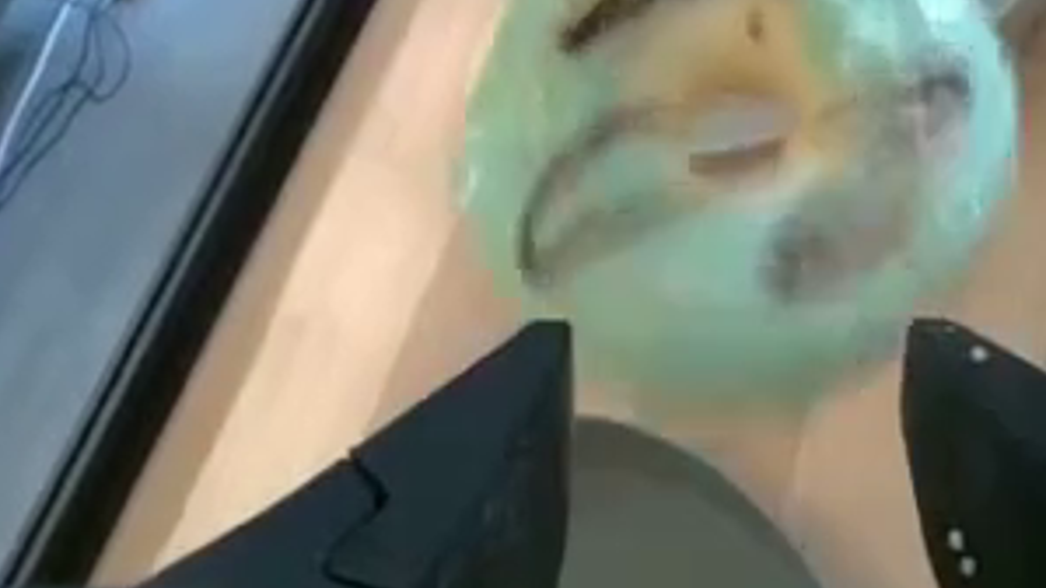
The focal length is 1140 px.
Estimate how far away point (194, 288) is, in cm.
40.0
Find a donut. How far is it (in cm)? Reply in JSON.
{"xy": [736, 190], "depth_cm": 15.0}
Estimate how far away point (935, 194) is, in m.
0.149
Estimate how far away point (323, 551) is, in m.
0.063
